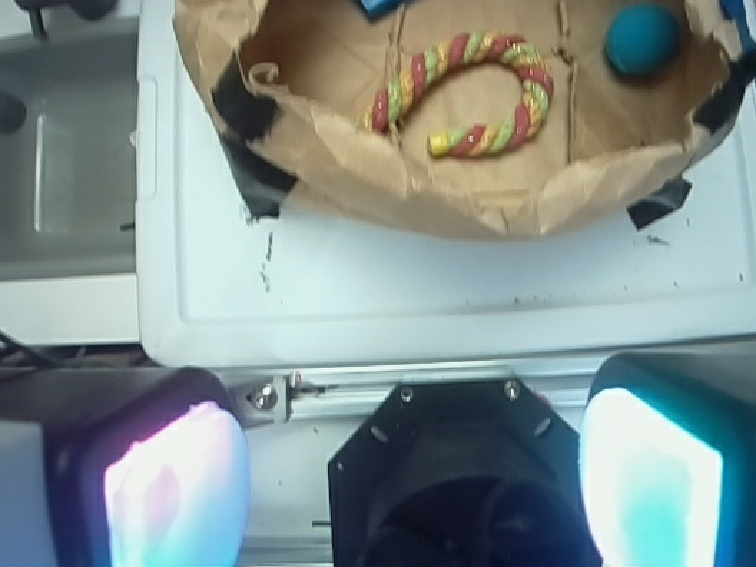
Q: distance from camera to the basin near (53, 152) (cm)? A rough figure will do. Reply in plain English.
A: From where the picture was taken, the basin near (53, 152) is about 36 cm away.
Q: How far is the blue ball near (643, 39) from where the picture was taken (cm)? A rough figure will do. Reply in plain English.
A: Relative to the camera, the blue ball near (643, 39) sits at a depth of 26 cm.
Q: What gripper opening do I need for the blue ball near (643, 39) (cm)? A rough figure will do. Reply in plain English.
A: For the blue ball near (643, 39), the width is 4 cm.
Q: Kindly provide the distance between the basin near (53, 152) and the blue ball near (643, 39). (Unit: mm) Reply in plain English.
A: The basin near (53, 152) and the blue ball near (643, 39) are 429 mm apart.
